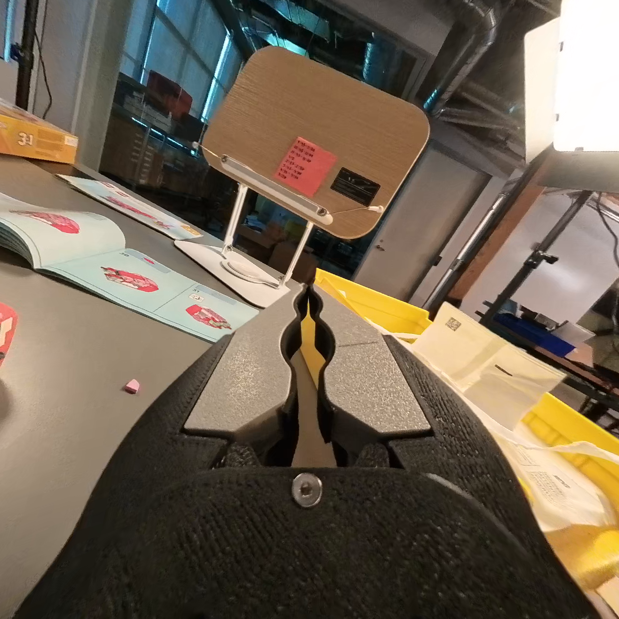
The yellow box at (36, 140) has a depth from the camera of 480 mm.
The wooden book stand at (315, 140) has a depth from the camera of 429 mm.
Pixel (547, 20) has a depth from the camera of 2108 mm.
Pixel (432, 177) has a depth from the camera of 3676 mm.
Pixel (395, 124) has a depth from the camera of 411 mm.
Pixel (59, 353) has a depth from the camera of 174 mm.
